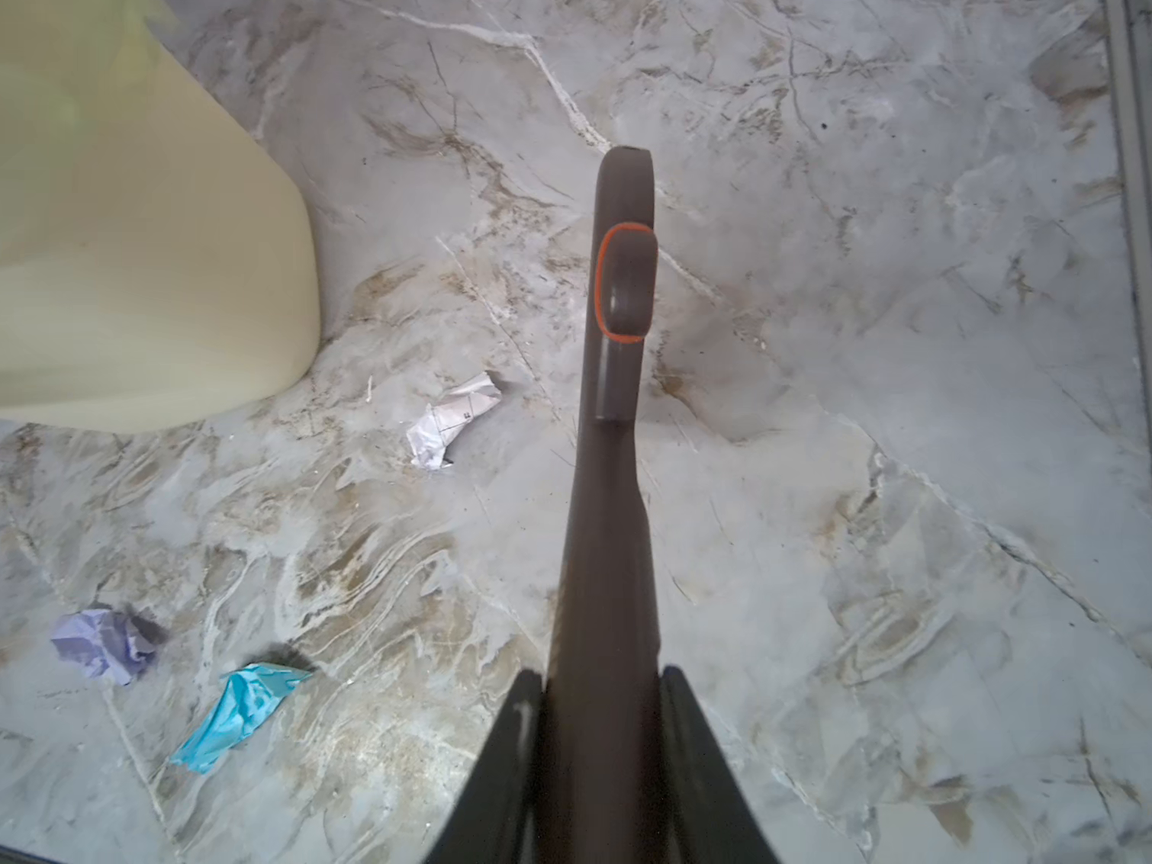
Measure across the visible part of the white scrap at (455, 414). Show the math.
Physical size ≈ 7.1 cm
Edges: (412, 462), (489, 378)
Size in pixels = √((489 - 412)² + (462 - 378)²) = 114 px
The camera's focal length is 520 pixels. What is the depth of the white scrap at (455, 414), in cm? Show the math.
Depth = focal length · physical size / size in pixels = 520 · 7.1 / 114 = 32.4 cm
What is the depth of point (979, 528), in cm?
29.3
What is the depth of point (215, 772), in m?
0.327
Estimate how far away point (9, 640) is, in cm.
37.0
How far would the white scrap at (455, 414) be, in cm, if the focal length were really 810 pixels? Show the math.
Depth = focal length · physical size / size in pixels = 810 · 7.1 / 114 = 50.4 cm
